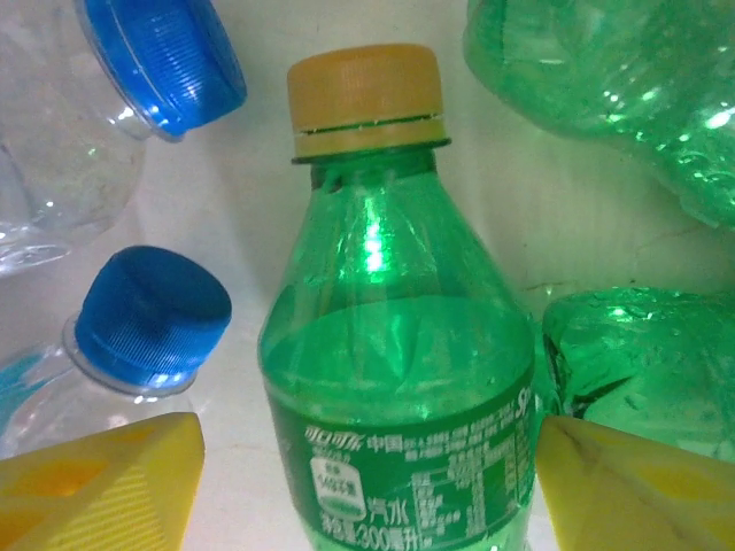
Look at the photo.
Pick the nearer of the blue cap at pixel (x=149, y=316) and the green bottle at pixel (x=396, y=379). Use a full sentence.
The nearer to the camera, of the blue cap at pixel (x=149, y=316) and the green bottle at pixel (x=396, y=379), is the green bottle.
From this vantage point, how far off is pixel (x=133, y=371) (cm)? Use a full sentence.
The distance between the camera and pixel (x=133, y=371) comes out to 9.9 cm.
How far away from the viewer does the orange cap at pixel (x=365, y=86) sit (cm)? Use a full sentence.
The camera sees the orange cap at pixel (x=365, y=86) at a depth of 7.7 cm.
